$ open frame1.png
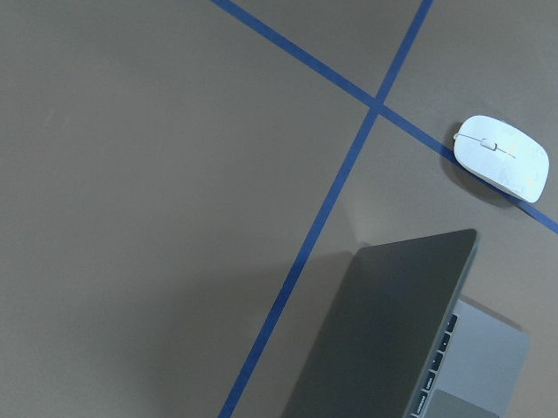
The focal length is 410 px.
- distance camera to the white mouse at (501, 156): 38 cm
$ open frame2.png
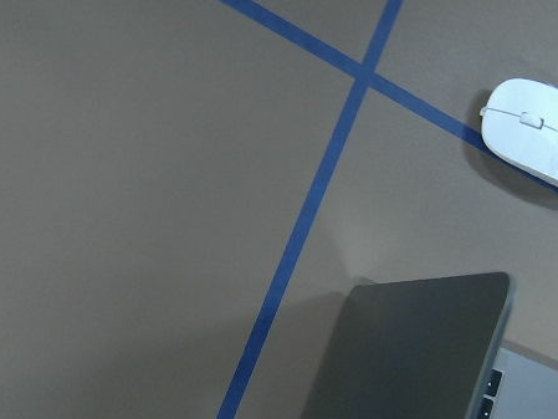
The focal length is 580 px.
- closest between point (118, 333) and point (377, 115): Point (118, 333)
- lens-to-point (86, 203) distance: 30 cm
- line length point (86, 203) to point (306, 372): 16 cm
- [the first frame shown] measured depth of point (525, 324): 41 cm
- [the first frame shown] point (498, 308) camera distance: 41 cm
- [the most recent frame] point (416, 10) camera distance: 38 cm
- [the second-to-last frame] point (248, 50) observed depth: 34 cm
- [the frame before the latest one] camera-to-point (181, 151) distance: 32 cm
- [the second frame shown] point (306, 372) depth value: 34 cm
